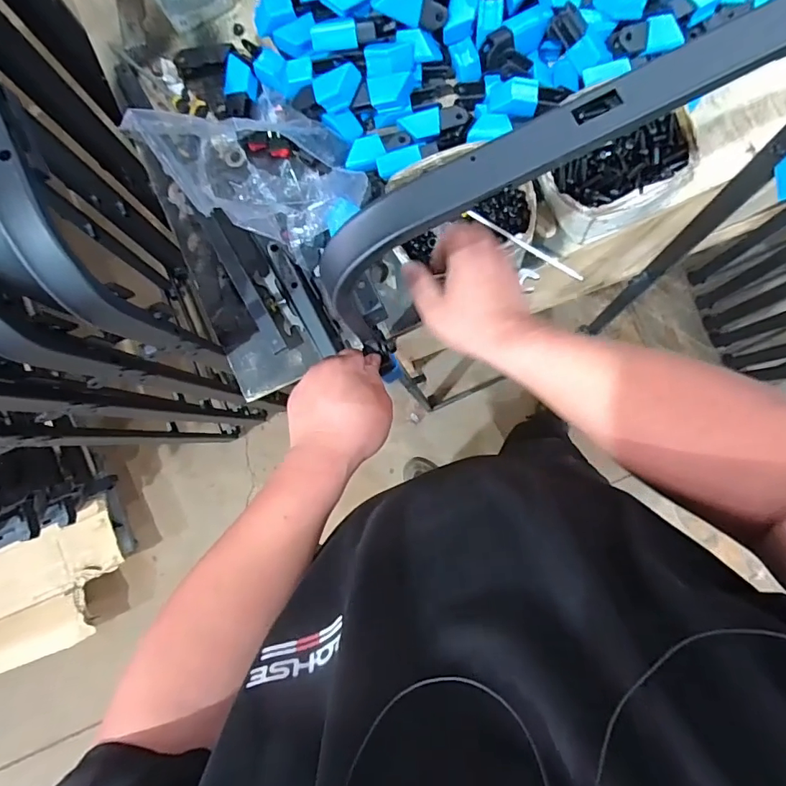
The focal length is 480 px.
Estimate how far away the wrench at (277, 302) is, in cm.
63.4
